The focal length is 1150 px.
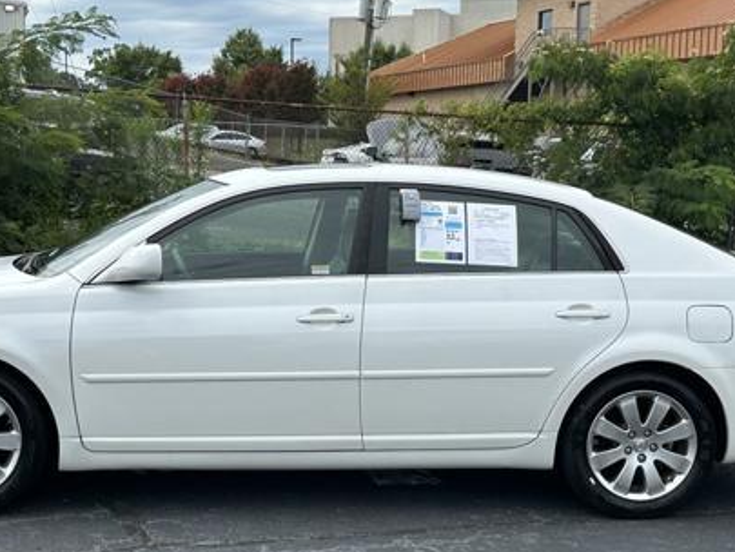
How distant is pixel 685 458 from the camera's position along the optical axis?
17.3 ft

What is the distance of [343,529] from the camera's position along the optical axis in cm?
501

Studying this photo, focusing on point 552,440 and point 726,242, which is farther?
point 726,242

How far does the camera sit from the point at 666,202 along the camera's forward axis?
503 inches

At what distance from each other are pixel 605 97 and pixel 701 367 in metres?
8.51

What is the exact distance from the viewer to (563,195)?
17.9ft

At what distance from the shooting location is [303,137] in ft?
60.0

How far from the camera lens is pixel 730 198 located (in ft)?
41.5

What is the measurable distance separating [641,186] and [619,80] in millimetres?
1236

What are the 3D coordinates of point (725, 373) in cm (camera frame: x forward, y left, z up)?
(525, -161, -44)

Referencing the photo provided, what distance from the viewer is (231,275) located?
16.6ft

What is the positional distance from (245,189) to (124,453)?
1289mm

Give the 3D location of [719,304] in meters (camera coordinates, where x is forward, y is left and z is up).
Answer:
(5.29, -1.59, -0.13)

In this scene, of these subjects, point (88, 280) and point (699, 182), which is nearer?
point (88, 280)

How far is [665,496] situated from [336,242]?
1894 millimetres

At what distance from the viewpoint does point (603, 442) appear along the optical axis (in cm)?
527

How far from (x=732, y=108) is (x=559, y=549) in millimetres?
9425

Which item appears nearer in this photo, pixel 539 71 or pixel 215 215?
pixel 215 215

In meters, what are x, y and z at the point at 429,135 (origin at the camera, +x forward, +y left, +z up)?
(13.97, -0.74, 1.69)

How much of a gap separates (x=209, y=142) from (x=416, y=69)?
1742 inches

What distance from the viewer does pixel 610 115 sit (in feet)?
44.6
